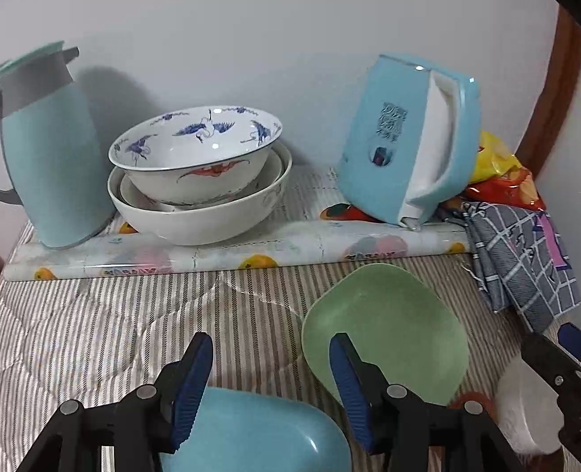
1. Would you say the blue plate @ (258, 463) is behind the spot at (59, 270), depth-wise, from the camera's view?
no
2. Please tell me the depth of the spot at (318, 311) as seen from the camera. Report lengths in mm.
around 223 millimetres
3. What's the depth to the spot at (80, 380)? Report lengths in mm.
around 165 millimetres
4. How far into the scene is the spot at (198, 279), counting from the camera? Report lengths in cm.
around 25.5 centimetres
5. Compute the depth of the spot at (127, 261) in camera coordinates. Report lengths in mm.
around 237 millimetres
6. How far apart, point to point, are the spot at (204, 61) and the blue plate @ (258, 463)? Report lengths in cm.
around 42.1 centimetres
